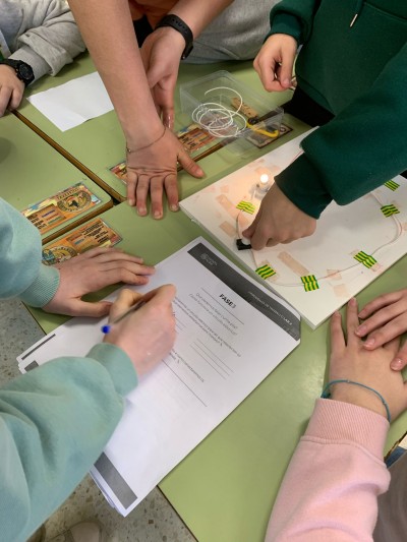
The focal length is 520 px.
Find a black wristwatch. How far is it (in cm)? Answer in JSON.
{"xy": [181, 31], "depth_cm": 79.8}
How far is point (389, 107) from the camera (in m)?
0.531
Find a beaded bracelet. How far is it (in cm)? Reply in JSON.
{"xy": [365, 386], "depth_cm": 53.5}
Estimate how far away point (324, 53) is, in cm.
72.4
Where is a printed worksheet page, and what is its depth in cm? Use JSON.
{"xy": [190, 370], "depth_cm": 55.6}
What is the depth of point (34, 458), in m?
0.442
